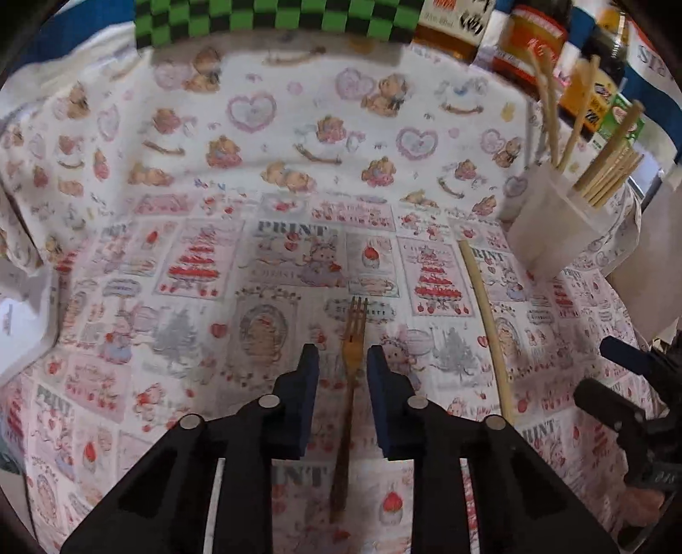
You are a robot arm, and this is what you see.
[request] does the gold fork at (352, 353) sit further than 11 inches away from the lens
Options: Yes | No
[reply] No
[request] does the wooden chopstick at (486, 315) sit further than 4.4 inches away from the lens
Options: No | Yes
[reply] Yes
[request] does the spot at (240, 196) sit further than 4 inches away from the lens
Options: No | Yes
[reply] Yes
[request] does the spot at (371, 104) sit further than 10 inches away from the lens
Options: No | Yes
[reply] No
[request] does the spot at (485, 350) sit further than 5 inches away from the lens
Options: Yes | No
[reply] Yes
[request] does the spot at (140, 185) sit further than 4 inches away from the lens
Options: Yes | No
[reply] Yes
